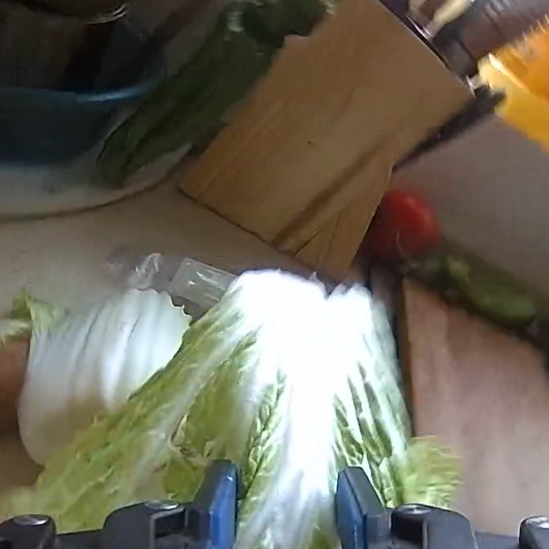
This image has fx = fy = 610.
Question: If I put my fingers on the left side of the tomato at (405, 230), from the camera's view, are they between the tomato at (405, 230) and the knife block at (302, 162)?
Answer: Yes

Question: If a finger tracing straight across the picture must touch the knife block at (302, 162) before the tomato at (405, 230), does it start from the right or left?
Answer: Left

